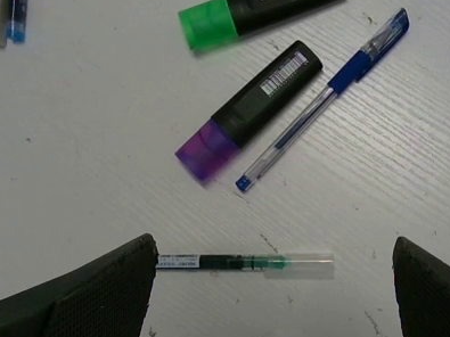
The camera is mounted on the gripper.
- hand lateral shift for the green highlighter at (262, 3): Left: 13 mm.
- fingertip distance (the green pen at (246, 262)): 129 mm.
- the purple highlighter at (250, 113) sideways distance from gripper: Left: 20 mm.
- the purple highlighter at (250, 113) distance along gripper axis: 128 mm.
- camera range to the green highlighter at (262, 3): 272 mm.
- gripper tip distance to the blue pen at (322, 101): 152 mm.
